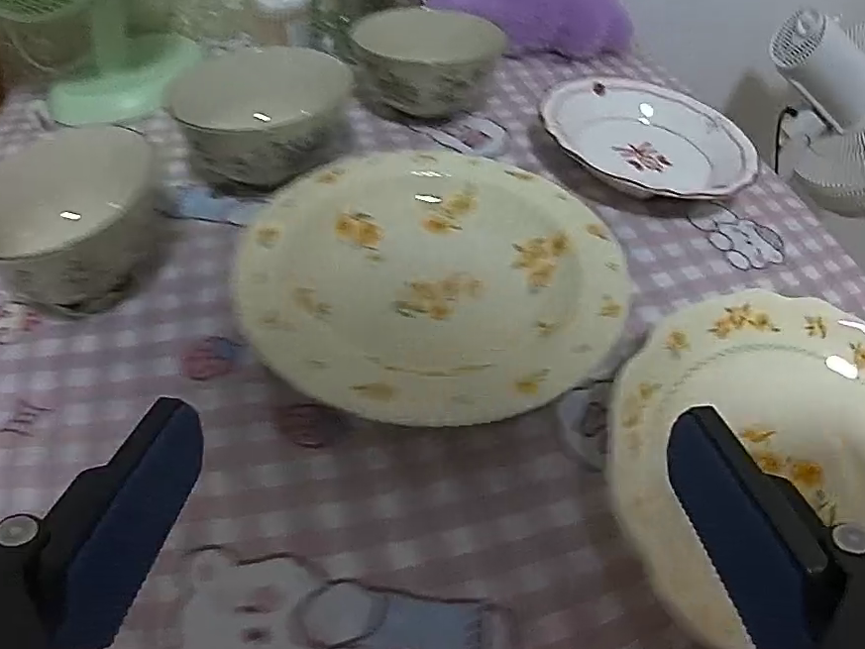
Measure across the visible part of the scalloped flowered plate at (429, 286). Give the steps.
Real size ≈ 20.0 cm
Edges: (234, 288), (630, 288)
Size in pixels = 630 - 234 = 396 px
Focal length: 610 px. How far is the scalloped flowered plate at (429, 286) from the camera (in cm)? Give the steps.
Distance from the camera = focal length × real size / size in pixels = 610 × 20.0 / 396 = 30.8 cm
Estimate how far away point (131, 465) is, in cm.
8.4
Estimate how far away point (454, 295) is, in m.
0.333
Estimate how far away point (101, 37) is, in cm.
48.9
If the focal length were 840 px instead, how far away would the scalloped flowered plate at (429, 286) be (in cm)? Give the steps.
Distance from the camera = focal length × real size / size in pixels = 840 × 20.0 / 396 = 42.4 cm
